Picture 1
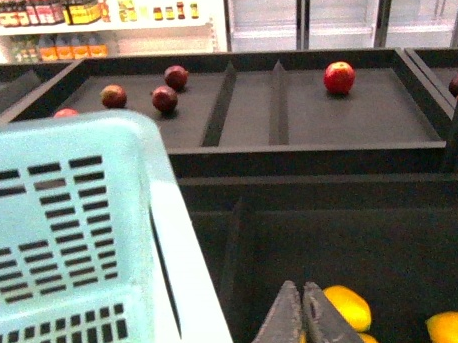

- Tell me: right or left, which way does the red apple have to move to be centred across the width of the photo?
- left
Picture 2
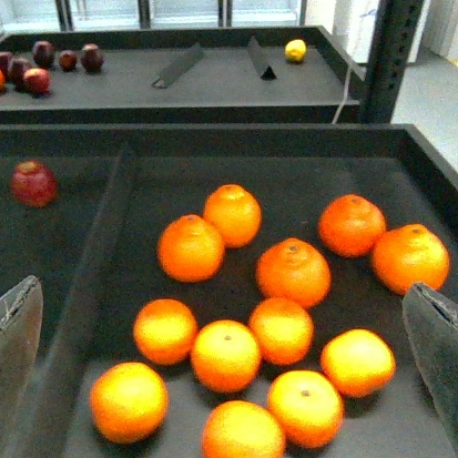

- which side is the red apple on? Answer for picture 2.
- left
